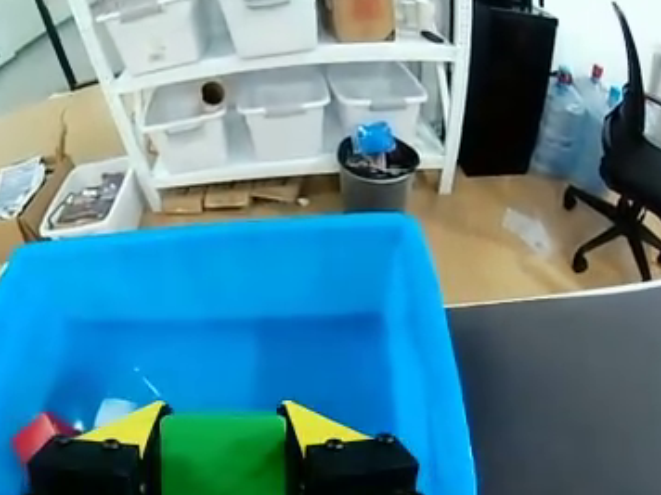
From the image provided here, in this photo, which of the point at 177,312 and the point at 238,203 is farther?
the point at 238,203

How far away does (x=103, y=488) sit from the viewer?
5.7 centimetres

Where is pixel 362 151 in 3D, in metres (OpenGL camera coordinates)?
(0.107, 0.294, -1.184)

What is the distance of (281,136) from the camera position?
1.252 metres

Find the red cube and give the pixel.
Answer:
[39,436]

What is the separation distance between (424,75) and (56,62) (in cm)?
295.4

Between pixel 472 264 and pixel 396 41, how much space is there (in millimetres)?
711

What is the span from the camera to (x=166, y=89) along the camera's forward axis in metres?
1.290

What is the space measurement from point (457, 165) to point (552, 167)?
448 mm

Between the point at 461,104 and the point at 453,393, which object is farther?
the point at 461,104

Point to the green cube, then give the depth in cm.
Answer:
(223, 471), 8.6 cm

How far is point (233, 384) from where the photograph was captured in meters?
0.193

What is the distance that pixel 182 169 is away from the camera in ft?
4.350

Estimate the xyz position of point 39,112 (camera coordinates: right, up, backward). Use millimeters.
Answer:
(-2140, 1099, -2265)

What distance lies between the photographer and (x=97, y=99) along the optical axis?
229.9 cm

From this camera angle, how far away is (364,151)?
3.883ft

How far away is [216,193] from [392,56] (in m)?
0.797

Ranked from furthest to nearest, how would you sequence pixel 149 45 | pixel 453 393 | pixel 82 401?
pixel 149 45
pixel 82 401
pixel 453 393

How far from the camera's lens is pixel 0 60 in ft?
7.389
